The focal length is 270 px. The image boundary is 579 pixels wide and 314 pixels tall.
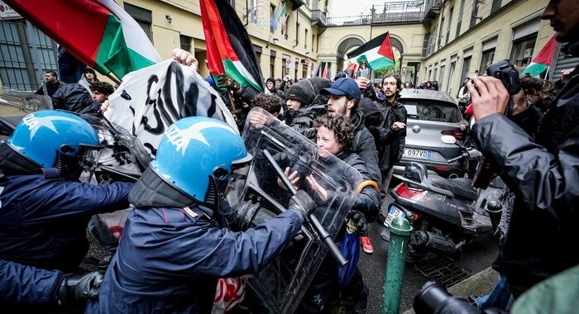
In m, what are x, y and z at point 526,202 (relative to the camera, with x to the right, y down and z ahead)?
(0.78, 0.15, 0.88)

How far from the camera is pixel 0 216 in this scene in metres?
1.54

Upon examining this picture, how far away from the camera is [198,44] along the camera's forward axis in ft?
38.9

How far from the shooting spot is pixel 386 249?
326 centimetres

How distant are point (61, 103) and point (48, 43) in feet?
13.5

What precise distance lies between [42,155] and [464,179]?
3995 millimetres

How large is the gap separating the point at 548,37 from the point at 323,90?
22.2 feet

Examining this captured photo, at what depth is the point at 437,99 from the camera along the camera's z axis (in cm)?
478

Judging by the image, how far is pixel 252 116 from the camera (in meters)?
1.80

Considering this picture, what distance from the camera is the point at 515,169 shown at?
35.7 inches

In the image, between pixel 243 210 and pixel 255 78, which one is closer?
pixel 243 210

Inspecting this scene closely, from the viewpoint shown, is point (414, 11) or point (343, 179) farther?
point (414, 11)

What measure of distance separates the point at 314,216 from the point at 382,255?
2.25 metres

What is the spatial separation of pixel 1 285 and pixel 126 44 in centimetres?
212

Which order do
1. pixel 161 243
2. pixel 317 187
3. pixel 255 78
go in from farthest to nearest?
pixel 255 78 → pixel 317 187 → pixel 161 243

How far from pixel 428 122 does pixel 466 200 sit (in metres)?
1.91

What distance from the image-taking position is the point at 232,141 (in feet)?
4.15

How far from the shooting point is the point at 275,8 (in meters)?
19.7

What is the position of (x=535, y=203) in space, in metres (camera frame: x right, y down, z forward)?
(0.78, 0.15, 0.85)

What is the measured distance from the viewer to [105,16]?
2.44m

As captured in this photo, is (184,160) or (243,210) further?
(243,210)

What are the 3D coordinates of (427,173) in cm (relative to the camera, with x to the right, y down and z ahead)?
(165, 19, 321)

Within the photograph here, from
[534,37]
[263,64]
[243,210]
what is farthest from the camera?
[263,64]
